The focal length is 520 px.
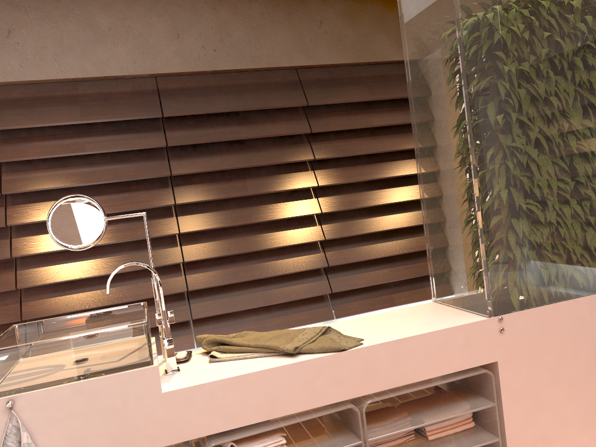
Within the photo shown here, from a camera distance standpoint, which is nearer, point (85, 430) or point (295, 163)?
point (85, 430)

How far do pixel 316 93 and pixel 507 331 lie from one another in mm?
2357

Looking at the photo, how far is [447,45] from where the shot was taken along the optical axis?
1.75 meters

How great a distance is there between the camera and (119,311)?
5.65 feet

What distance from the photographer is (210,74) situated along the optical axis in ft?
11.7

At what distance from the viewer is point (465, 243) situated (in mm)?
1805

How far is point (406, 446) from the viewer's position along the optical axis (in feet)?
5.89

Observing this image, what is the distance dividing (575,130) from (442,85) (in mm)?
503

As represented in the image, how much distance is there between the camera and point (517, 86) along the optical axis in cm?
176

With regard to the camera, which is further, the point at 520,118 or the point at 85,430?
the point at 520,118

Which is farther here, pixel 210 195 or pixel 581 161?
pixel 210 195

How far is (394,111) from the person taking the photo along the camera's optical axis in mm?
3843

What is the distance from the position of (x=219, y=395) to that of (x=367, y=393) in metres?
0.46

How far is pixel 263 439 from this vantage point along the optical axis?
1566 millimetres

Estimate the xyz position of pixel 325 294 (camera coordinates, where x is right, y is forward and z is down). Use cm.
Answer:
(19, 366, 50)

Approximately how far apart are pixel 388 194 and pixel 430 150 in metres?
1.89

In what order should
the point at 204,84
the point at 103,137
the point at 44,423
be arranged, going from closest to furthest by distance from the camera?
the point at 44,423
the point at 103,137
the point at 204,84

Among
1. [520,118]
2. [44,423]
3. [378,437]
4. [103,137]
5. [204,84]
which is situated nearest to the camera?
[44,423]

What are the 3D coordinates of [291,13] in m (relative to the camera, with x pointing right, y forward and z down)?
(-0.05, 3.63, -1.47)

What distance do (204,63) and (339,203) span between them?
1325 millimetres

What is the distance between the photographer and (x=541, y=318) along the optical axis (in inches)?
71.1

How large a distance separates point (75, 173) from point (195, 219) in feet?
2.56

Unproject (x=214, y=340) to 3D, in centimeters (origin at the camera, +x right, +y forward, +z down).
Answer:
(-28, 173, 39)
